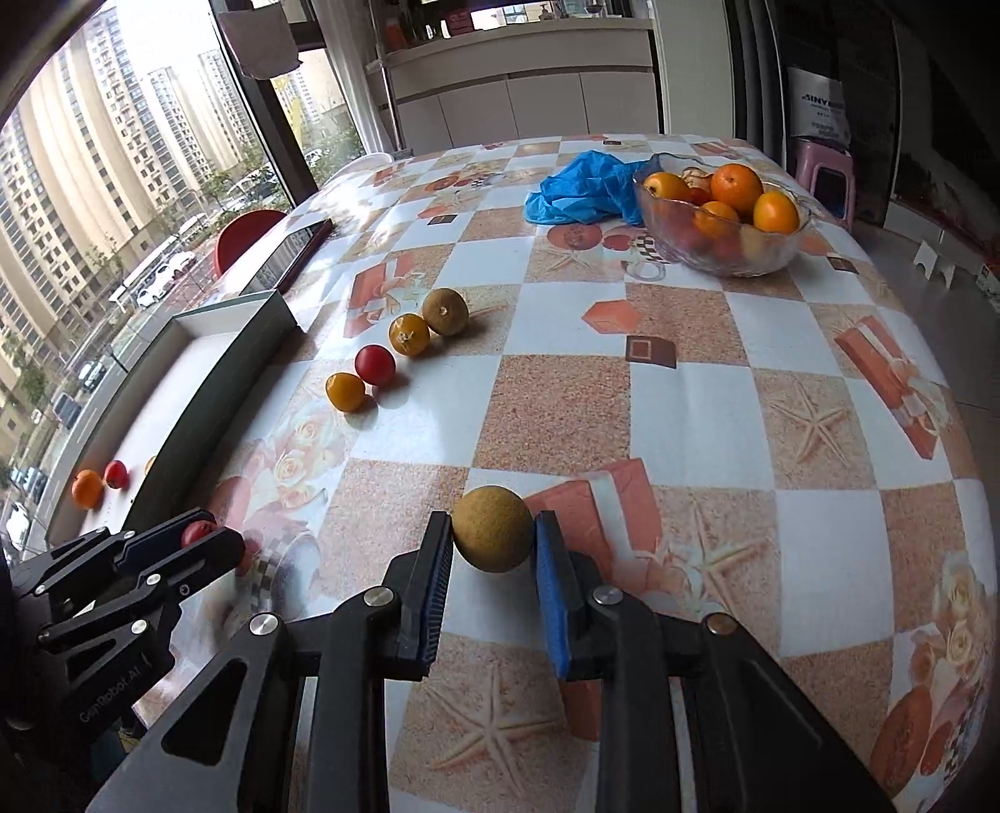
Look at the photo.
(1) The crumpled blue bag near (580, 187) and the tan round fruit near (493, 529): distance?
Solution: ~10.7 inches
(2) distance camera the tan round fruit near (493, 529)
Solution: ~4.2 inches
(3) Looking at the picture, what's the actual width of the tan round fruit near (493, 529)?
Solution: ~0.9 inches
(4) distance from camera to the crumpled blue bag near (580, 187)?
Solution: ~10.0 inches
